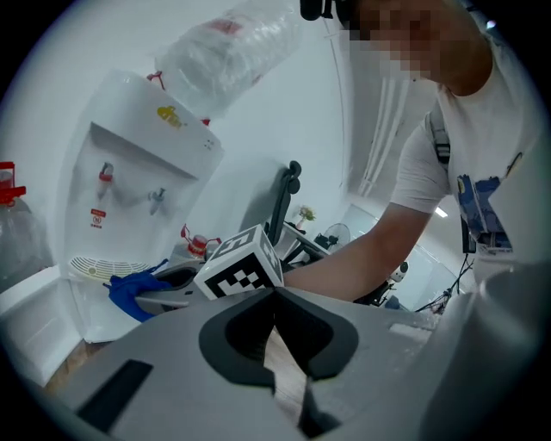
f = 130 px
I'd like the distance from the camera to pixel column 380, row 145.
Answer:
Approximately 1.66 m
Pixel column 331, row 171 vs pixel column 178, row 134: is the first one farther from the camera? True or false?
Answer:
True
what is distance of pixel column 327, row 193 to the camera
Answer:
Approximately 2.10 m
Between pixel column 173, row 204 and pixel column 386, row 199, which is at greater depth?
Answer:
Pixel column 386, row 199
